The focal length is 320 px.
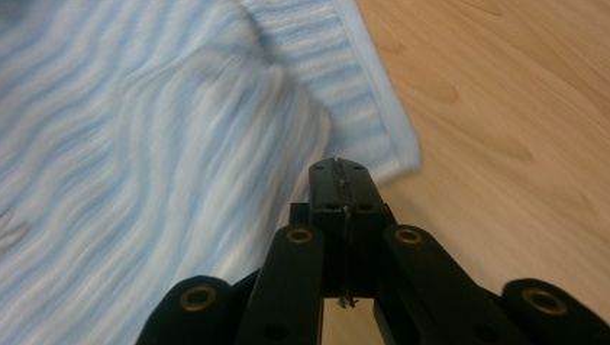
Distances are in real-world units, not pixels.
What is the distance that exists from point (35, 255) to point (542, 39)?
1.000 feet

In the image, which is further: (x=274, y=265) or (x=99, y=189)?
(x=99, y=189)

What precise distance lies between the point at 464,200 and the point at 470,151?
27 millimetres

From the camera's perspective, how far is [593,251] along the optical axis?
155 mm

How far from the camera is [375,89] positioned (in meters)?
0.180

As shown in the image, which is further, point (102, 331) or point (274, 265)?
point (102, 331)

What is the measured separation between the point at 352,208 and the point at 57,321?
163 mm

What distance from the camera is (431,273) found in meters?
0.062

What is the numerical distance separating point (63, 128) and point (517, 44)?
0.268m

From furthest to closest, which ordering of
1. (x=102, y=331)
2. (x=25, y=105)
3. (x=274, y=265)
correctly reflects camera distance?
1. (x=25, y=105)
2. (x=102, y=331)
3. (x=274, y=265)

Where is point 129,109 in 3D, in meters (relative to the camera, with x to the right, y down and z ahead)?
(-0.100, -0.036, 0.178)

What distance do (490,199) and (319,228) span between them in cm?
12.3

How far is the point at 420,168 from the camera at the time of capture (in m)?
0.167

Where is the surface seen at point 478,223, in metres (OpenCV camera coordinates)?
(0.088, 0.026, 0.160)

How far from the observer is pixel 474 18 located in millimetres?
190

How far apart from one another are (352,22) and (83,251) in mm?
197

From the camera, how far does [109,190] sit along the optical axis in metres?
0.168

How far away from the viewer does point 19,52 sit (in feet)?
0.628

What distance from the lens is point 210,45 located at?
0.184 metres

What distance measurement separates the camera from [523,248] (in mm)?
156

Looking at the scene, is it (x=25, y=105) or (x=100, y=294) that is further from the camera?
(x=25, y=105)

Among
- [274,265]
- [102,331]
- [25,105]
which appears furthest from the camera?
[25,105]

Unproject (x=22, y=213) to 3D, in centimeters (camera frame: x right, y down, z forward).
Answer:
(-15.0, 2.2, 16.5)
